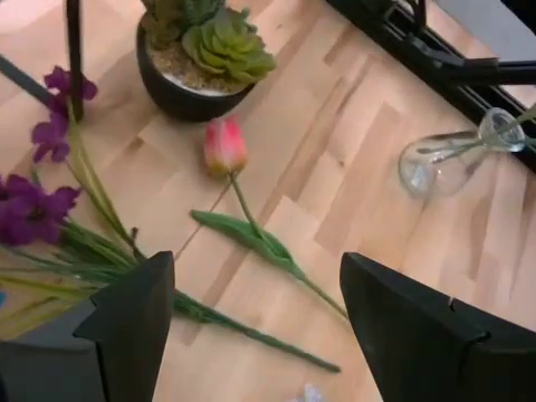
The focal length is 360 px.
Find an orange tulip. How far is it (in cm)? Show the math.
Position in the image: (225, 145)
Endpoints: (217, 120), (230, 173)
Apparent size = sqrt((230 - 217)**2 + (173 - 120)**2) = 55 px
Real size ~ 4.6 cm
Depth = focal length * real size / apparent size = 360 * 4.6 / 55 = 30.1 cm
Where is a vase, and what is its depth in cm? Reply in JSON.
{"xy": [442, 158], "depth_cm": 39.0}
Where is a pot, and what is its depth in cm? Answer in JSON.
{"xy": [190, 106], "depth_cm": 28.3}
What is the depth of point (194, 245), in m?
0.293
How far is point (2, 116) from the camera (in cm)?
28.4
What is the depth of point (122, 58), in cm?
32.6
